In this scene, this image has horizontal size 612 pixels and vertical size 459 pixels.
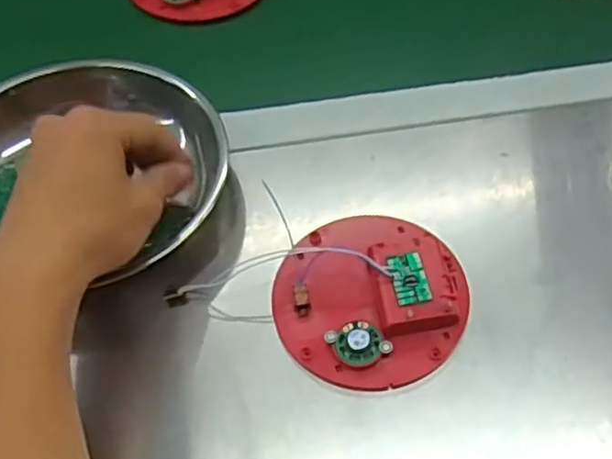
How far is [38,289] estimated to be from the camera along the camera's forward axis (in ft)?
1.105

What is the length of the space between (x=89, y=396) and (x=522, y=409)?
0.900ft

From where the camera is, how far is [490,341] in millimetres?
384

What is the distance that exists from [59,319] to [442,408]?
21.3 cm

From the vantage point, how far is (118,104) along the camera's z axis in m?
0.479

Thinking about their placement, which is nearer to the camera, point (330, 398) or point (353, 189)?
point (330, 398)

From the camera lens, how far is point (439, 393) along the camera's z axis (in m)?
0.372

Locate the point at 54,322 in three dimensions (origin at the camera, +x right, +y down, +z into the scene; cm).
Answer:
(-12.2, 4.8, 33.9)

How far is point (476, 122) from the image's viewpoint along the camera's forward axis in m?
0.503

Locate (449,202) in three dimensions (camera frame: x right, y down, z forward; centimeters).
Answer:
(10.4, -1.8, 45.7)

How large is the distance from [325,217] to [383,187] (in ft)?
0.163

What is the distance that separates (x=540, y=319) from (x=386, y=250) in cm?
10.9

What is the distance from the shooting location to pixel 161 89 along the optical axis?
0.481 m

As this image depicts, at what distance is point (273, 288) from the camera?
1.368 feet

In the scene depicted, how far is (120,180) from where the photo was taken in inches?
14.93

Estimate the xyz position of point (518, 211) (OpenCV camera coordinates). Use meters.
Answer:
(0.151, -0.012, 0.443)

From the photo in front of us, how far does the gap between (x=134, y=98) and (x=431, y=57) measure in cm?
40.1

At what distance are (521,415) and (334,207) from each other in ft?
0.635

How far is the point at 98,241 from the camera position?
1.196 feet

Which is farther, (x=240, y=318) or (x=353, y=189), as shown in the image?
(x=353, y=189)
